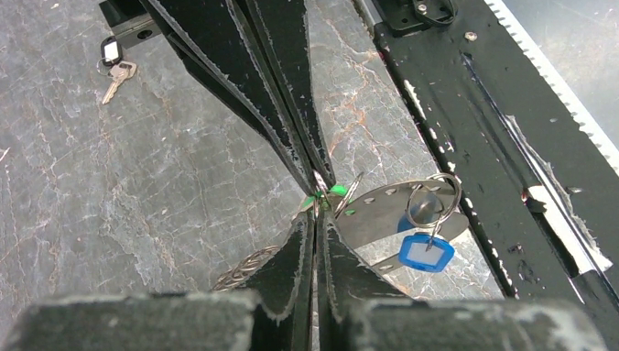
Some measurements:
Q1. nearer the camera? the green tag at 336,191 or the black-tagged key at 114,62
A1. In the comparison between the green tag at 336,191 and the black-tagged key at 114,62, the closer to the camera is the green tag.

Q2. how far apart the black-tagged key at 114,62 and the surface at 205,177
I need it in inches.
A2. The black-tagged key at 114,62 and the surface at 205,177 are 7.1 in apart.

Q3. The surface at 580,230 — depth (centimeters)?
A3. The surface at 580,230 has a depth from the camera of 27.7 cm.

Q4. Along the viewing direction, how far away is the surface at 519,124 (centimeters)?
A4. Measured from the camera, the surface at 519,124 is 32.1 cm away.

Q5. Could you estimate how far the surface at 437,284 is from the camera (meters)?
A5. The surface at 437,284 has a depth from the camera of 0.277 m.

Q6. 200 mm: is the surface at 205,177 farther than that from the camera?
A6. Yes.

